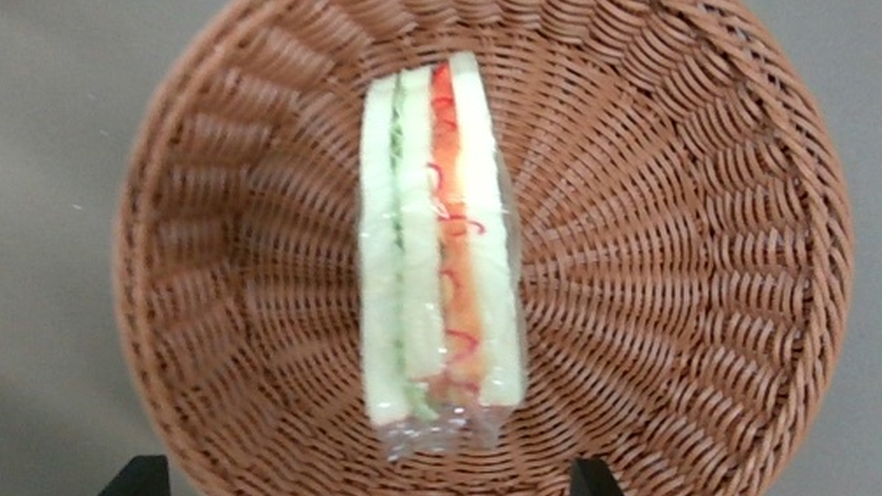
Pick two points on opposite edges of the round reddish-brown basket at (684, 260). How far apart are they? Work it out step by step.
Real span: about 29.0 cm
Edge pixels: (151, 415), (812, 103)
Span in pixels = sqrt((812 - 151)^2 + (415 - 103)^2) = 731 px
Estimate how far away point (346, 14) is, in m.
0.272
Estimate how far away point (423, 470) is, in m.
0.330
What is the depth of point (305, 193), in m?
0.309
